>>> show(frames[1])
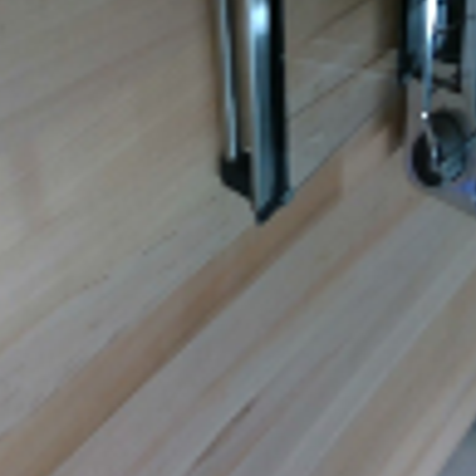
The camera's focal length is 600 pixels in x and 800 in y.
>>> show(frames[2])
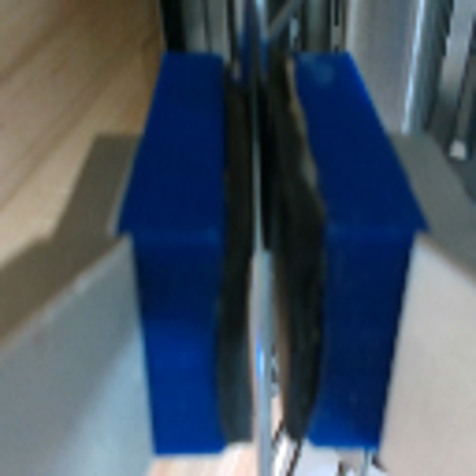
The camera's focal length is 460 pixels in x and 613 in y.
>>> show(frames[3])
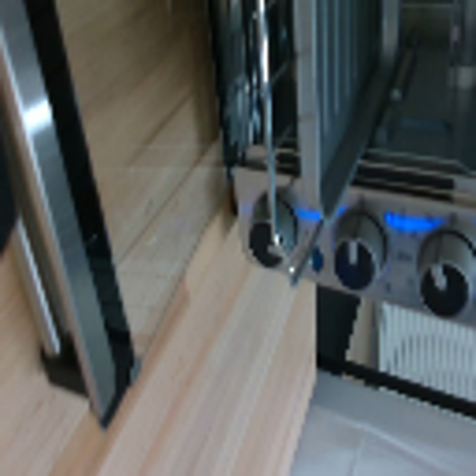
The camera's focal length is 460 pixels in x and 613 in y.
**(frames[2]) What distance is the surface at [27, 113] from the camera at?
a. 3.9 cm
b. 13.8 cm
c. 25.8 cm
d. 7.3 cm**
b.

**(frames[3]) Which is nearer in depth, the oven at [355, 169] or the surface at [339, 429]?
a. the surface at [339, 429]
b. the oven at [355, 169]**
b.

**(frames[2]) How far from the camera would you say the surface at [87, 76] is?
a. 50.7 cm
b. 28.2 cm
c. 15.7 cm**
c.

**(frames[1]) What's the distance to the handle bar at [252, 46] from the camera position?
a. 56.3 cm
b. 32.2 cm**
b.

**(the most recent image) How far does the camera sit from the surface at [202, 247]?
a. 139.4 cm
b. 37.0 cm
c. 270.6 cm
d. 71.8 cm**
b.

